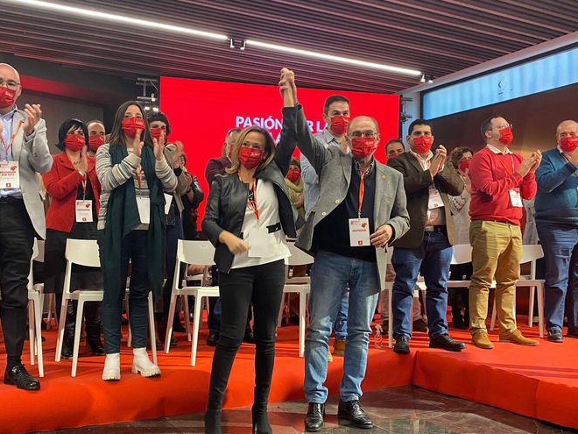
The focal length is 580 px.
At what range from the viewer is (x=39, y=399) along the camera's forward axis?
2746 millimetres

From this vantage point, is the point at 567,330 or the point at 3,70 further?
the point at 567,330

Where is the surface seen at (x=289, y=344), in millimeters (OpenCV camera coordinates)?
(2, 940, 4276)

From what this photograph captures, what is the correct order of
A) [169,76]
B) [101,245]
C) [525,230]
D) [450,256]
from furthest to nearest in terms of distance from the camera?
[169,76]
[525,230]
[450,256]
[101,245]

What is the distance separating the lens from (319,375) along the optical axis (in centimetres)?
285

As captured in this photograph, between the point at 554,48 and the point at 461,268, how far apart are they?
3.11m

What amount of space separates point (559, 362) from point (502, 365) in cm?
41

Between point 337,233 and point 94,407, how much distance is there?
59.3 inches

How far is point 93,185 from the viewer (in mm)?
3616

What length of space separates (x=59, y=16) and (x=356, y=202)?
440 centimetres

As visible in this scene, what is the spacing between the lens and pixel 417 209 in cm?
376

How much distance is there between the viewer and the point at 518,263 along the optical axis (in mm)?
4323

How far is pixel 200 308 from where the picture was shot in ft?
12.0

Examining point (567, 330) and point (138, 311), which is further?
point (567, 330)

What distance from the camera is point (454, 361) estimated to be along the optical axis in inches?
145

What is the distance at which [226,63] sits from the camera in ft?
24.2

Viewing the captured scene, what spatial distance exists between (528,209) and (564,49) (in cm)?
209

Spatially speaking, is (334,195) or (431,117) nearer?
(334,195)

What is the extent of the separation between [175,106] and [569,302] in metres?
5.03

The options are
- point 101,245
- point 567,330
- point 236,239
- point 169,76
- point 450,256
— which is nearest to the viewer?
point 236,239

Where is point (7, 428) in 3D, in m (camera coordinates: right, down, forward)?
(-1.32, 0.99, 2.64)

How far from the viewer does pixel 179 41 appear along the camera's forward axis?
6.59m

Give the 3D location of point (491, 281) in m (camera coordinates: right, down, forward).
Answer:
(1.43, 0.46, 4.16)
